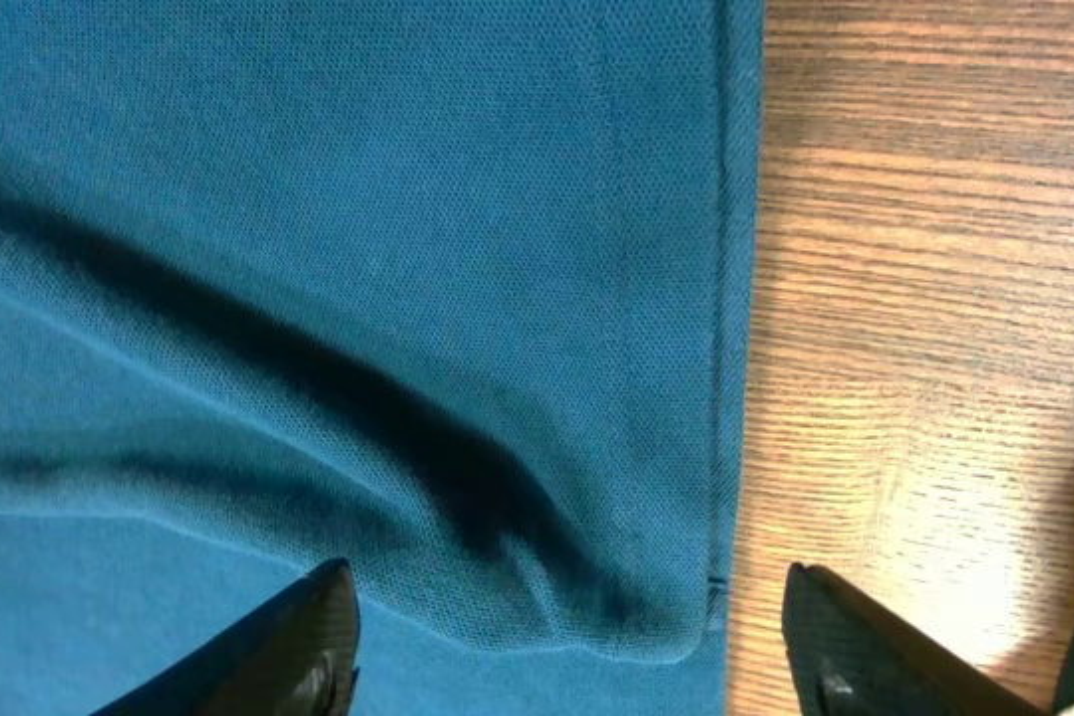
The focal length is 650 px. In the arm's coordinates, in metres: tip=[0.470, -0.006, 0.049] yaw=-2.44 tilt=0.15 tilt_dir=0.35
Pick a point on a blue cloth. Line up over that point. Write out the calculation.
Blue cloth: pixel (355, 231)
Going straight down, the gripper lands at: (619, 423)
Error right in the picture ≈ -0.059 m
Error up in the picture ≈ 0.040 m
Picture right, in the arm's axes = (cos(yaw), sin(yaw)) = (cos(-2.44), sin(-2.44)) = (-0.764, -0.645)
Picture up, in the arm's axes = (-sin(yaw), cos(yaw)) = (0.645, -0.764)
Move = error right · picture right + error up · picture up = -0.059 · (-0.764, -0.645) + 0.040 · (0.645, -0.764) = (0.071, 0.007) m
Target = tip + move = (0.470, -0.006) + (0.071, 0.007) = (0.541, 0.001) m
Distance to move = √(0.071² + 0.007²) = 0.071 m
Lined up before moving (within 0.02 m)? 0.071 ≥ 0.02, so no
